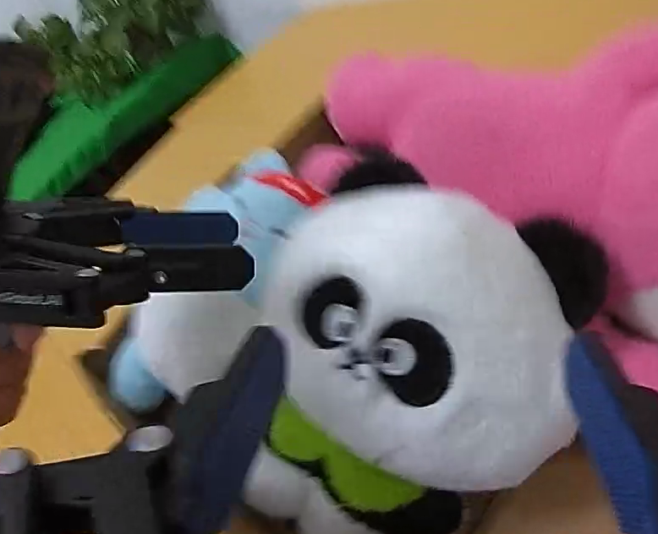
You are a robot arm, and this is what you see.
the spot at (564, 53) or the spot at (438, 432) in front: The spot at (438, 432)
the spot at (486, 479) depth value: 21.8 cm
distance from camera to the spot at (636, 276): 22.0 cm
the spot at (636, 276) / the spot at (564, 53) distance: 39.8 cm
distance camera to the spot at (544, 436): 21.3 cm
viewer distance to the spot at (277, 14): 109.9 cm
the spot at (595, 180) observed depth: 23.6 cm
Euclidean the spot at (544, 436)–the spot at (277, 14): 112.2 cm
